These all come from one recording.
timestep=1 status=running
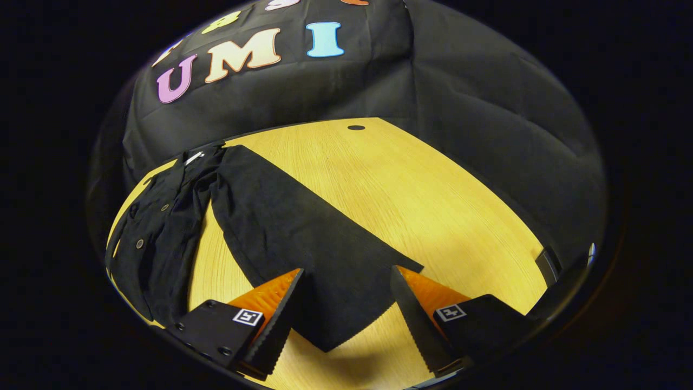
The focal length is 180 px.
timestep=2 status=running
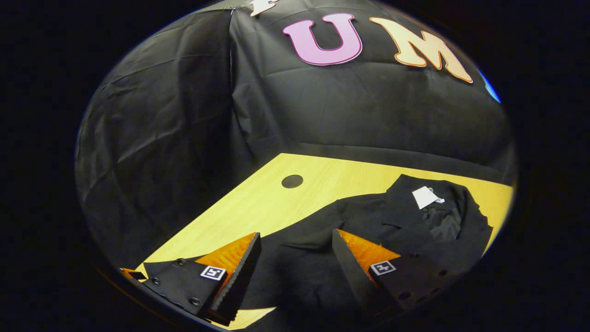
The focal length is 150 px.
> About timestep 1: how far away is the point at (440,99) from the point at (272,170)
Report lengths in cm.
84.0 cm
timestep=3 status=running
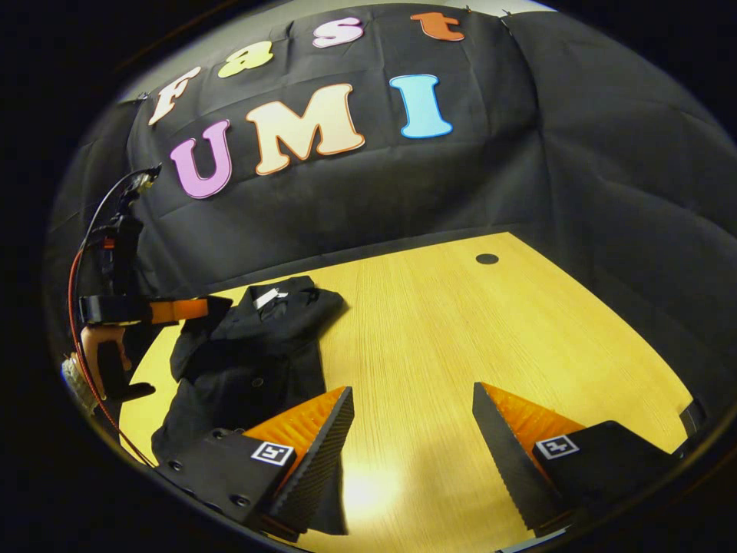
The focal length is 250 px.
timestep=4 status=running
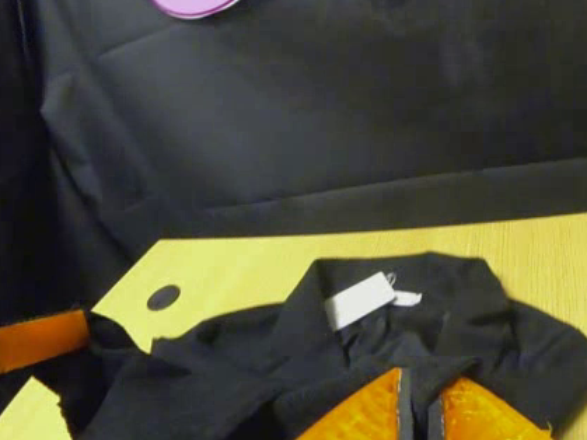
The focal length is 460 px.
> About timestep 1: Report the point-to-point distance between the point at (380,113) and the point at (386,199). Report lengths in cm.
81.4 cm
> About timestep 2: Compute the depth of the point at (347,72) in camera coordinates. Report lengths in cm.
38.8 cm
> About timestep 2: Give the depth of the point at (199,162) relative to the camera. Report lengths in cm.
69.3 cm
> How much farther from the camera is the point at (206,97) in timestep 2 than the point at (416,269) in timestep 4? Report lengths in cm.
20.5 cm
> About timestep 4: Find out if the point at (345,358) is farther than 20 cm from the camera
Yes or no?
yes
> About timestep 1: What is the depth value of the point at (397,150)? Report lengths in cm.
33.7 cm
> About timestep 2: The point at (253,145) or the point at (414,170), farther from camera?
the point at (253,145)
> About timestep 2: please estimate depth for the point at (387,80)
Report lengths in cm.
32.9 cm
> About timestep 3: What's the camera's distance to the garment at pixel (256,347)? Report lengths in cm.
37.0 cm
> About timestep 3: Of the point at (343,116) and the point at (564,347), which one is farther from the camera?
the point at (343,116)
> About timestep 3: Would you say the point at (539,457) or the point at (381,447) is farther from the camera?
the point at (381,447)
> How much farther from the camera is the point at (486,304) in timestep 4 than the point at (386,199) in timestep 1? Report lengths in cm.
8.9 cm
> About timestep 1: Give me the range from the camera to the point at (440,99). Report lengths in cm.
58.9 cm
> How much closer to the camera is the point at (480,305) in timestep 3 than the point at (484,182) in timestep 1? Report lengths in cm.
22.3 cm
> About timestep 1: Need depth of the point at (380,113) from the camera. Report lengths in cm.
79.2 cm
